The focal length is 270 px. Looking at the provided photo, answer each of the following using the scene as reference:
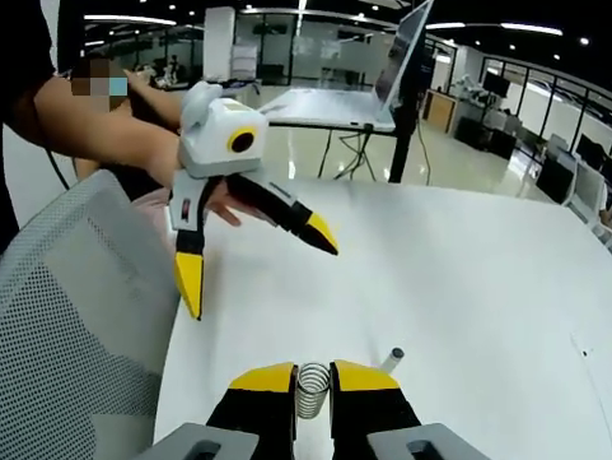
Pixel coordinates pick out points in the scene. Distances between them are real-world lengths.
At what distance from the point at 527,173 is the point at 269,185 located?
16.907 feet

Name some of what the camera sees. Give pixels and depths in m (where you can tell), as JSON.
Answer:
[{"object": "pin", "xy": [392, 359], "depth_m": 0.194}, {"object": "spring", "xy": [313, 389], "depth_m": 0.105}, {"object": "grey mesh chair", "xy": [40, 328]}]

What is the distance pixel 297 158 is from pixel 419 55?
2131mm

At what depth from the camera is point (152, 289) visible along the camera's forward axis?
271 mm

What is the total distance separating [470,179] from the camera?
9.199 feet

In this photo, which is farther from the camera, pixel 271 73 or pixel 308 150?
pixel 271 73

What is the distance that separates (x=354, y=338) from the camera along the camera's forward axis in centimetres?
27.1

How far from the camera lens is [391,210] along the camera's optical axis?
493 mm

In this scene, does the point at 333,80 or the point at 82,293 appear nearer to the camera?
the point at 82,293

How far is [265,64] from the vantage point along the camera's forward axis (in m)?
4.64

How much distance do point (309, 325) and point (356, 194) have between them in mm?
326

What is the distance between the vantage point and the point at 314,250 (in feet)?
1.27

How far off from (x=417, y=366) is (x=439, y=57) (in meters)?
6.37

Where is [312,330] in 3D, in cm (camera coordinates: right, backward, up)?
(0.7, -27.7, -10.8)

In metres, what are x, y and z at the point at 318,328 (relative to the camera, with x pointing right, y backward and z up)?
(0.014, -0.280, -0.106)

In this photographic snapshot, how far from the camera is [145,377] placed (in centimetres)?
21.4

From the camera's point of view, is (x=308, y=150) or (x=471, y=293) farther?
(x=308, y=150)

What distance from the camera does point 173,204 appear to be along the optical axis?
206 mm
